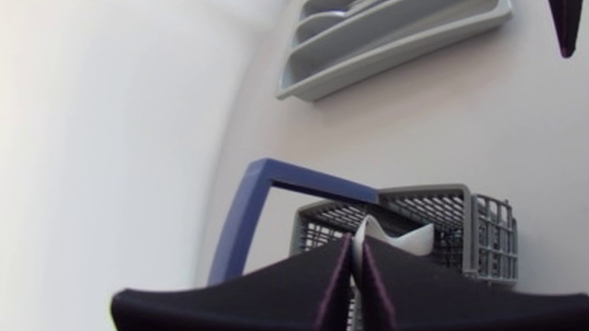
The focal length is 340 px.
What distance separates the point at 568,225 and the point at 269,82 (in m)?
0.606

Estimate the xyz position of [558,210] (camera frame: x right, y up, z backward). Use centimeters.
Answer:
(20.8, -3.9, -21.4)

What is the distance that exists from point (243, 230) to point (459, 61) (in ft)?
1.039

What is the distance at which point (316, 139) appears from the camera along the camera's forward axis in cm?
50.0

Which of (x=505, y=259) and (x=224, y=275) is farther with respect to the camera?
(x=505, y=259)

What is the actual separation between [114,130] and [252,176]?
569mm

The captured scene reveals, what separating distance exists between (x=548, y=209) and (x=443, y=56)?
8.80 inches

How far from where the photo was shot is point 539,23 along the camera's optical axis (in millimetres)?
270

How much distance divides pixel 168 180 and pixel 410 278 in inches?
26.85

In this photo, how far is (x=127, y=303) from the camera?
4.4 cm

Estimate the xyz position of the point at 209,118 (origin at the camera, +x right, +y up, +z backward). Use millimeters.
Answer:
(-198, 105, -768)

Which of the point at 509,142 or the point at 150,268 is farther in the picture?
the point at 150,268

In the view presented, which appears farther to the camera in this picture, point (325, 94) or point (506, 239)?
point (325, 94)

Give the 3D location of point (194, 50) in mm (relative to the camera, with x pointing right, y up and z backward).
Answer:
(-247, 268, -764)

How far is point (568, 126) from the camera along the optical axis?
0.225 metres

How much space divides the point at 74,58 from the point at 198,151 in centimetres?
34.6

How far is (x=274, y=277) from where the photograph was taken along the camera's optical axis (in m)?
0.066

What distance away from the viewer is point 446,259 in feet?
0.861

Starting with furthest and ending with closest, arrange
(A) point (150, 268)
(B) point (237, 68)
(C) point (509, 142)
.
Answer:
(B) point (237, 68) → (A) point (150, 268) → (C) point (509, 142)

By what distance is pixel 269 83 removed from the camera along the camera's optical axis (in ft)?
2.280

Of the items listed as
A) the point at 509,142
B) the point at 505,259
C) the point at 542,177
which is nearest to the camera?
the point at 505,259

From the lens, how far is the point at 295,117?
565 millimetres

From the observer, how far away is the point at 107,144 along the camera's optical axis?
1.996 feet
